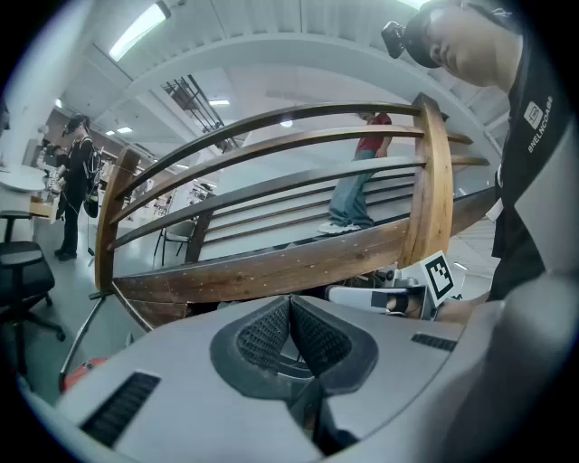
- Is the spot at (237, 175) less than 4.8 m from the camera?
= yes
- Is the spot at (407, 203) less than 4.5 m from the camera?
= yes
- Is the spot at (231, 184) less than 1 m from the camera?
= no
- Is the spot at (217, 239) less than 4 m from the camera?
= yes
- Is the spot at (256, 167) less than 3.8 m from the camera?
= yes
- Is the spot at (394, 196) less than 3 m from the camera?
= yes
